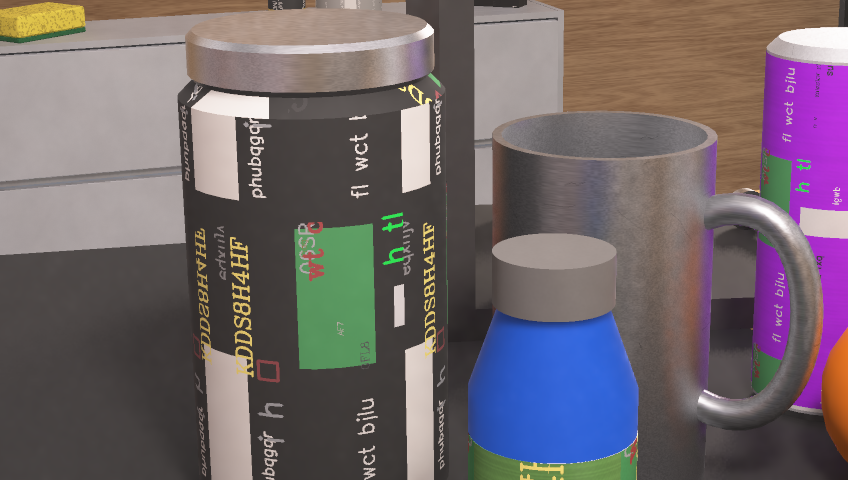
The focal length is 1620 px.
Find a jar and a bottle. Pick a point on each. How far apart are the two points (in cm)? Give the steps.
Jar: at (316, 245), depth ≈ 46.6 cm
Bottle: at (553, 367), depth ≈ 38.1 cm
Gap across the image ≈ 6.8 cm
Depth gap = 46.6 - 38.1 = 8.5 cm
Total distance = sqrt(gap across the image^2 + depth gap^2) = sqrt(6.8^2 + 8.5^2) = 10.9 cm
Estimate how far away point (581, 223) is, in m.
0.48
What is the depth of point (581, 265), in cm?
37.9
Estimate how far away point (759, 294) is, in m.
0.58
